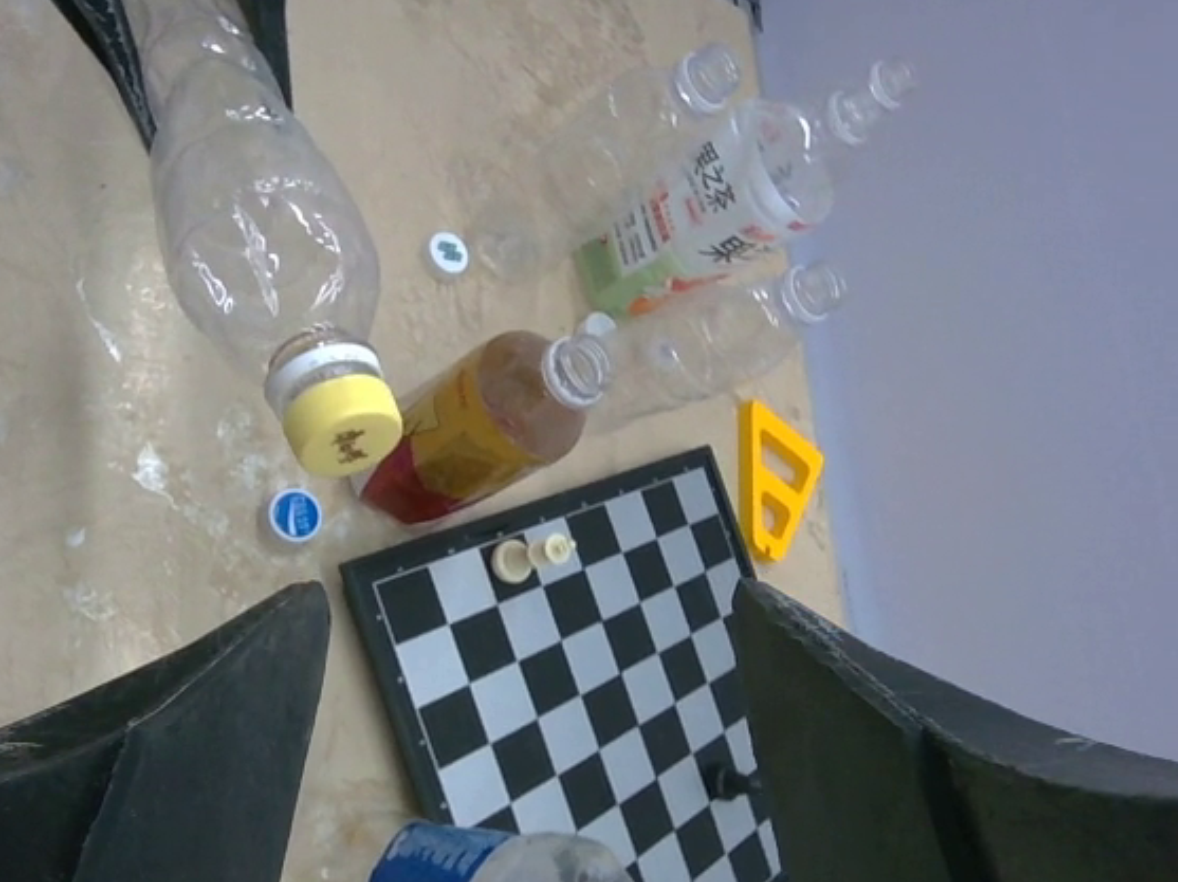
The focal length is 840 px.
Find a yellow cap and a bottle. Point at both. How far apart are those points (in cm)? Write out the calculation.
Yellow cap: pixel (343, 424), depth ≈ 20.9 cm
Bottle: pixel (753, 187), depth ≈ 49.4 cm
Gap across the image ≈ 24.5 cm
Depth gap = 49.4 - 20.9 = 28.5 cm
Distance = sqrt(gap across the image^2 + depth gap^2) = sqrt(24.5^2 + 28.5^2) = 37.6 cm
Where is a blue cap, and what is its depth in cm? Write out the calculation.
Position in the image: (292, 510)
Edges: (267, 516), (320, 516)
Span in pixels = 320 - 267 = 53 px
Real span ≈ 2.7 cm
Distance = focal length * real span / span in pixels = 840 * 2.7 / 53 = 42.8 cm
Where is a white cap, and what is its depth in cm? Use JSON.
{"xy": [447, 254], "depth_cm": 54.3}
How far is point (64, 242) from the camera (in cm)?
41.5
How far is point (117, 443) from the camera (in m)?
0.409
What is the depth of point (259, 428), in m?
0.453
